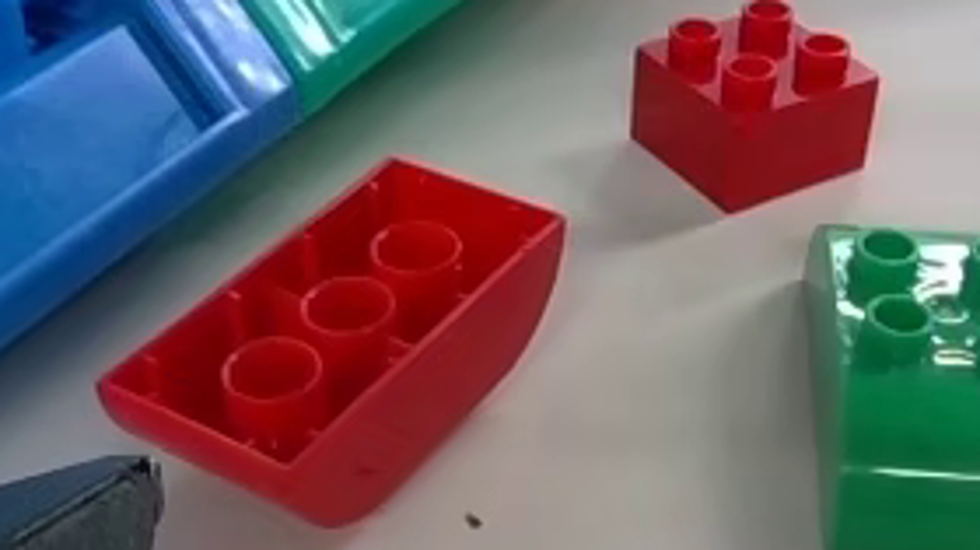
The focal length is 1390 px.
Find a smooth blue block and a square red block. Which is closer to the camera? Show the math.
Smooth blue block: pixel (12, 1), depth ≈ 19.2 cm
Square red block: pixel (757, 106), depth ≈ 23.0 cm
Comparison: 19.2 < 23.0
Closer to the camera: smooth blue block
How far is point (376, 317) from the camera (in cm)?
18.9
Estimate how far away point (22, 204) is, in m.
0.177
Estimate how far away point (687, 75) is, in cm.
24.0
